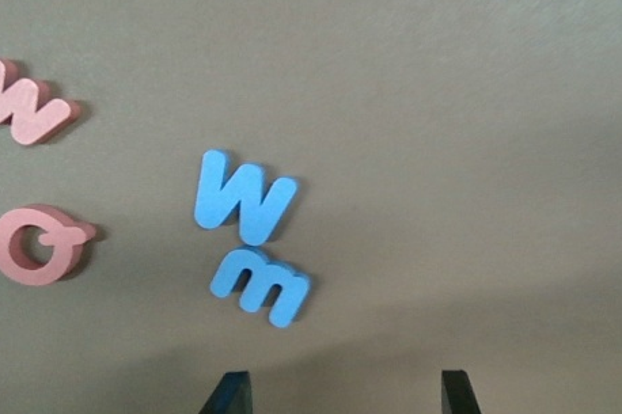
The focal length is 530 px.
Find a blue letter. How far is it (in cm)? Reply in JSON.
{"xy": [266, 273], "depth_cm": 21.8}
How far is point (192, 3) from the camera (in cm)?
20.7
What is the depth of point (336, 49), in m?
0.211
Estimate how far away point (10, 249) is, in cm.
21.3
